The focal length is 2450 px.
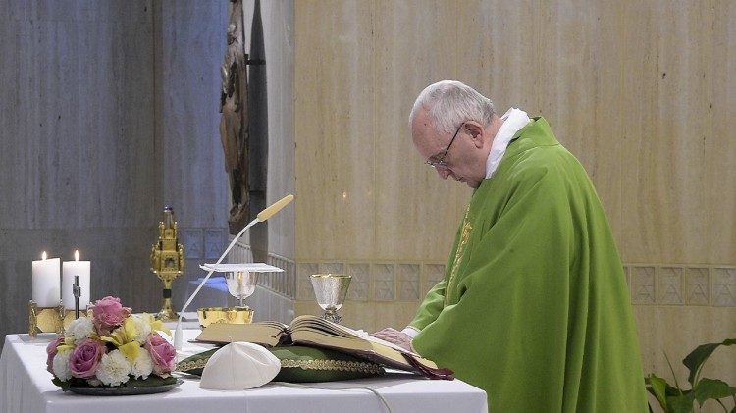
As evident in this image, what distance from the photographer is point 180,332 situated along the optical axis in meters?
7.83

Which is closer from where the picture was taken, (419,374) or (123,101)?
(419,374)

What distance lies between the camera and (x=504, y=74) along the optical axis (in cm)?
1305

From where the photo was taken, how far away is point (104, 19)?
20.1 m

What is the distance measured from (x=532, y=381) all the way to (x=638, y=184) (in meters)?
5.12

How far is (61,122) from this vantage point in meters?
19.9

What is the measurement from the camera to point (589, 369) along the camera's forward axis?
8.31 metres

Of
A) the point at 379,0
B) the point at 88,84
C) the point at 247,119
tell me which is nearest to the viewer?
the point at 379,0

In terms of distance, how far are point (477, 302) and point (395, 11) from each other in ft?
16.2

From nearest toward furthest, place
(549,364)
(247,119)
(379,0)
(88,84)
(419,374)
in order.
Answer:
(419,374)
(549,364)
(379,0)
(247,119)
(88,84)

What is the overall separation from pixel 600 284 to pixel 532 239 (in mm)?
305

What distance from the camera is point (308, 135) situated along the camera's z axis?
42.4 ft

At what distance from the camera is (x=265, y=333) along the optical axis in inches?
253

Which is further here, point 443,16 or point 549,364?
point 443,16

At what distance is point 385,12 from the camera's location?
42.4ft

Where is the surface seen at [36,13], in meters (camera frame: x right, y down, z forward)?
(-2.67, -1.56, 19.78)

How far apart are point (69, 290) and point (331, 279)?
1.02 m

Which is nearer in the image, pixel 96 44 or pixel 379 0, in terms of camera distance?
pixel 379 0

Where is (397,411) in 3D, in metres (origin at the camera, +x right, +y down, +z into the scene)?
(0.07, 0.48, 5.72)

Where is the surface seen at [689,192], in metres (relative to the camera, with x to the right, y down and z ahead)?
(1.74, -0.07, 13.26)

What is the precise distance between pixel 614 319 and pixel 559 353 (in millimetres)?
397

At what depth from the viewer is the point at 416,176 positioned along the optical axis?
13052 millimetres

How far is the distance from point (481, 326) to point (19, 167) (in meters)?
12.1
